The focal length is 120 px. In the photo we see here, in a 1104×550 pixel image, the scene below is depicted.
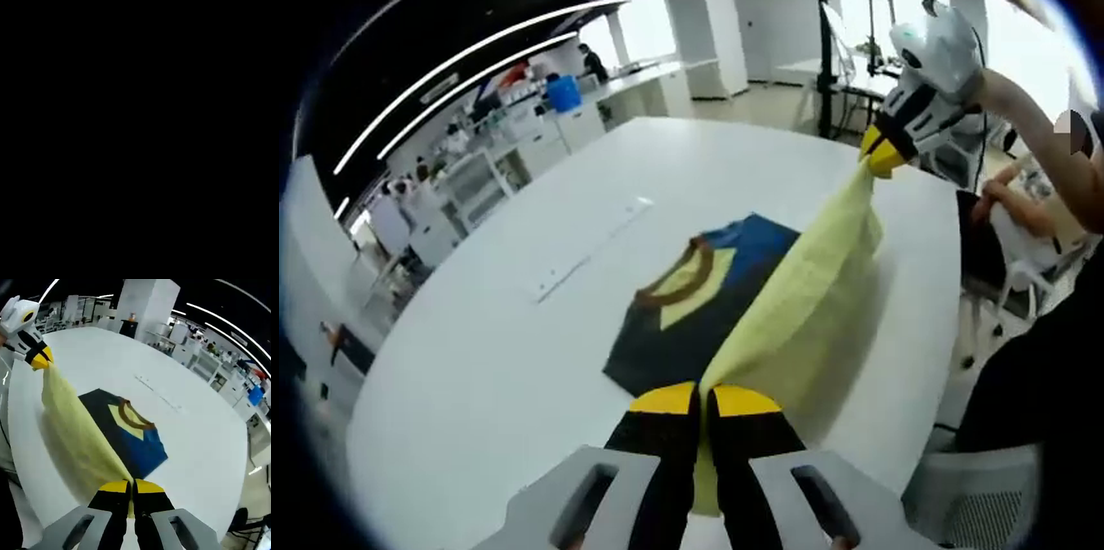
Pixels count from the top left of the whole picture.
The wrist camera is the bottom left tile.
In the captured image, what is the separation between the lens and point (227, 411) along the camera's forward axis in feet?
2.15

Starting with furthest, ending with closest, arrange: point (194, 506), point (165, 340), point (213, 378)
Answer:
point (165, 340)
point (213, 378)
point (194, 506)

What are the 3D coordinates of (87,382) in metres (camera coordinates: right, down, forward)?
(-0.190, -0.132, 0.438)

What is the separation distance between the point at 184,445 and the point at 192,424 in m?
0.12

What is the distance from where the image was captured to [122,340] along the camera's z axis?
3.332 ft

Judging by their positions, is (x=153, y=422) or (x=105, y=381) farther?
(x=105, y=381)

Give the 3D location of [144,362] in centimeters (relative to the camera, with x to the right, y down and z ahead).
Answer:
(6.1, -32.7, 70.6)

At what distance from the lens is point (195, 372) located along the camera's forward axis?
1.94 metres

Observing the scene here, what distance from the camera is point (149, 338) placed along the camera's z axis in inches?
100.19

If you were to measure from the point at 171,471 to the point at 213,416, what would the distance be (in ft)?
1.43

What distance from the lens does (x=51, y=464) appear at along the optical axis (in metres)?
0.21

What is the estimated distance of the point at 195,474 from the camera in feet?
0.97

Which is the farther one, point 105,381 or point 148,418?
point 105,381

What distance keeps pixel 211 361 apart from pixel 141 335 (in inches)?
66.56

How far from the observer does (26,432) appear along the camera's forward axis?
0.767 ft

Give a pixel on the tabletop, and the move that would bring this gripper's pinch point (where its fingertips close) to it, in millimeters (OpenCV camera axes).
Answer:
(195,448), offset (203, 47, 238)

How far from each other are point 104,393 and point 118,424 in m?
0.14

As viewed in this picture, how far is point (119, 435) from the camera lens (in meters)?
0.31

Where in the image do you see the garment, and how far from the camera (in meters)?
(122, 430), 0.325 meters
